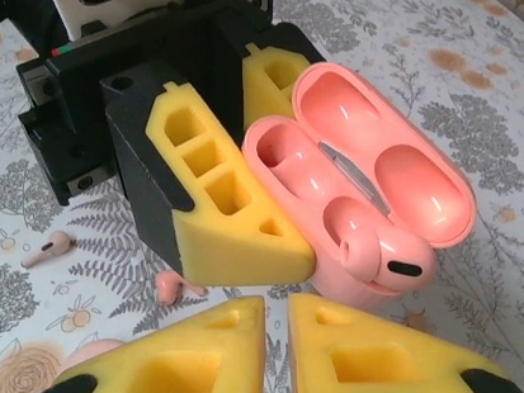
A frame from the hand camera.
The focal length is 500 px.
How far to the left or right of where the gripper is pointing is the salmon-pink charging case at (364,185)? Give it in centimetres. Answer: right: 2.5 centimetres
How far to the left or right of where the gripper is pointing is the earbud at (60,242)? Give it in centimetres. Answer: left: 14.2 centimetres
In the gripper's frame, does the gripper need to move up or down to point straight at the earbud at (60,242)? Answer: down
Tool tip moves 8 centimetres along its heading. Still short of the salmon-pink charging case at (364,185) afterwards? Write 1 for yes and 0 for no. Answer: 0
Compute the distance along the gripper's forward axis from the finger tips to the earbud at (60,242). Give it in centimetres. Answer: 20.0 centimetres
